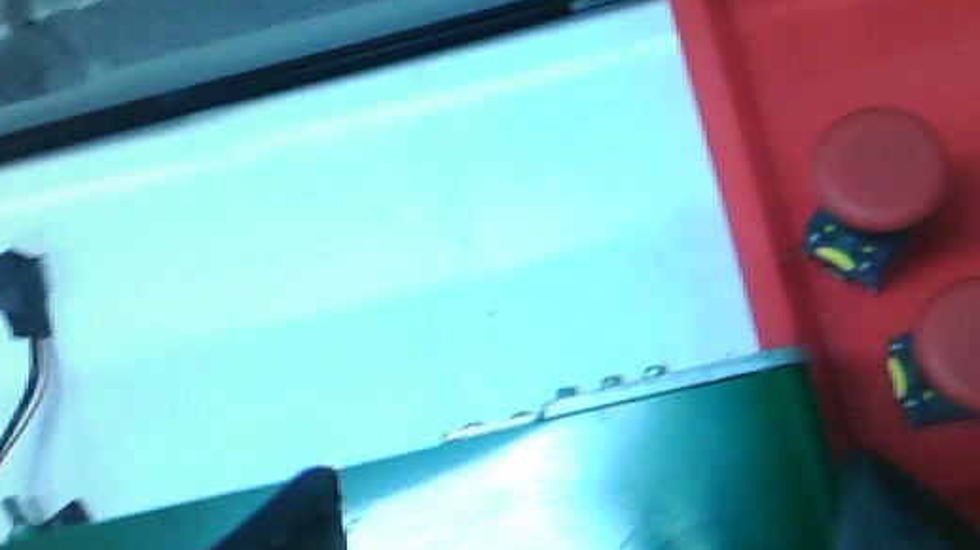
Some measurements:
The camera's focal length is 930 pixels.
Question: If you stood behind the camera looking the way it points, which hand would be on the side of the red button at [882, 165]: left or right?
Answer: right

Question: To move the red button at [882, 165] away from the middle of the image, do I slide it left or right?
Answer: right

Question: For someone looking through this camera's viewfinder, is the red tray at [950, 21] on their right or left?
Answer: right

Question: If the photo were read like a map with north at the top, which of the small black plug at [14, 283] or the red button at [882, 165] would be further south?
Answer: the small black plug

